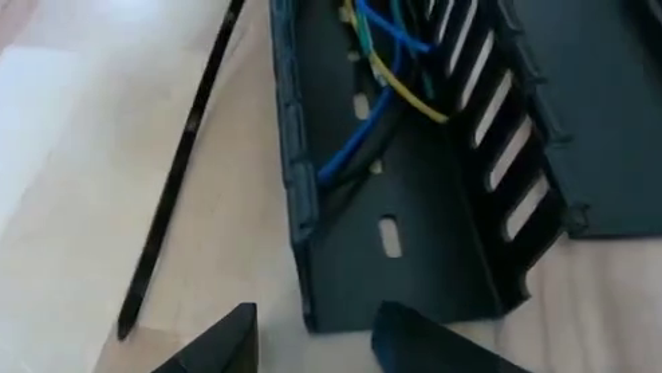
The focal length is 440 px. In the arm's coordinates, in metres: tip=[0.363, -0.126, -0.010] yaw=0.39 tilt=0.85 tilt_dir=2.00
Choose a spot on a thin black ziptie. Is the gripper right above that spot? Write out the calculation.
Thin black ziptie: pixel (178, 160)
Where the gripper would land: (322, 321)
Gap right in the picture ≈ -0.042 m
Gap up in the picture ≈ 0.053 m
Picture right, in the arm's axes = (cos(yaw), sin(yaw)) = (cos(0.39), sin(0.39)) = (0.925, 0.380)
Picture up, in the arm's axes = (-sin(yaw), cos(yaw)) = (-0.380, 0.925)
Move = gap right × picture right + gap up × picture up = -0.042 × (0.925, 0.380) + 0.053 × (-0.380, 0.925) = (-0.059, 0.033) m
Goal = tip + move = (0.363, -0.126) + (-0.059, 0.033) = (0.304, -0.093) m
Length of the move = √((-0.059)² + 0.033²) = 0.068 m
Lined up (within 0.02 m)? 0.068 ≥ 0.02, so no
